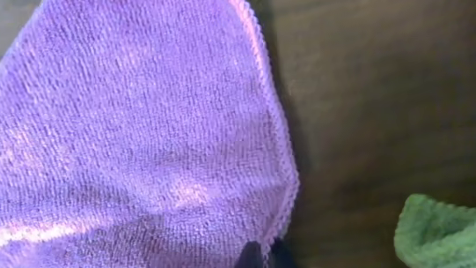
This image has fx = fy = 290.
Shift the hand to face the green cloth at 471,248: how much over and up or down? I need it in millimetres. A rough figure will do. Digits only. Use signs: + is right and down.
[51, -23]

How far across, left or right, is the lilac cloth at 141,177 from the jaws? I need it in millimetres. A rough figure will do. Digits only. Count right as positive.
-49

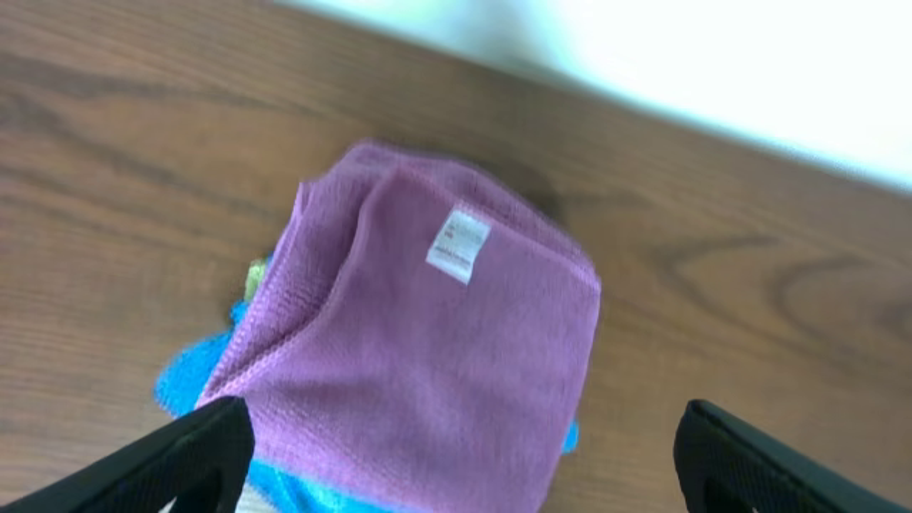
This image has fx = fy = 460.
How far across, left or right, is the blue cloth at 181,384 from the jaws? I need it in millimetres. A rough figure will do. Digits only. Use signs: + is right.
-106

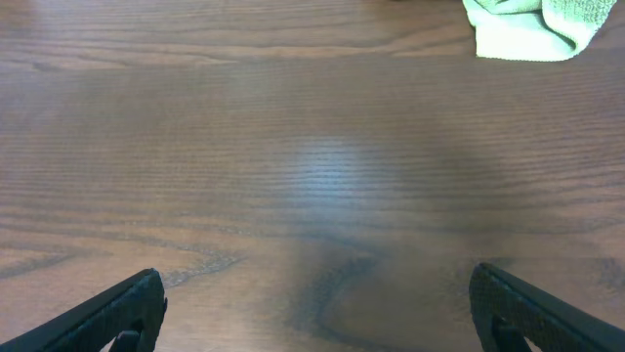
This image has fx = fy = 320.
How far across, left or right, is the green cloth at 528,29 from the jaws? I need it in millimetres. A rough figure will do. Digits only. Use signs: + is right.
186

